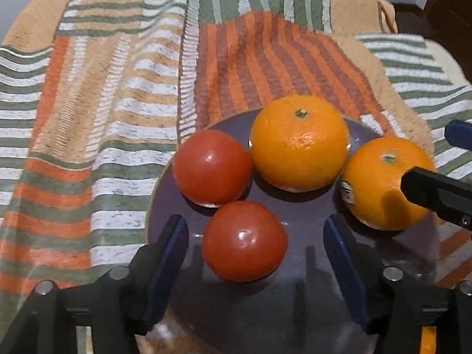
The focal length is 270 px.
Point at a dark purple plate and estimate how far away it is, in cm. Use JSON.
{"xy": [284, 323], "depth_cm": 13.1}
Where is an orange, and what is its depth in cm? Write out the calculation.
Pixel: (300, 134)
Edge pixels: (250, 143), (348, 143)
Apparent span = 348 - 250 = 98 px
Real span: about 6.2 cm
Distance = focal length * real span / apparent span = 270 * 6.2 / 98 = 17.1 cm
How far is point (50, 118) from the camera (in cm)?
19.3
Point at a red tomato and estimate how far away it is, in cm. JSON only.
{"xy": [243, 239], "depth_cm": 13.0}
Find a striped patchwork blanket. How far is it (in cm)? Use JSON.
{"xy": [161, 38], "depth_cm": 25.1}
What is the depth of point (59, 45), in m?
0.25
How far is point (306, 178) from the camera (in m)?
0.16
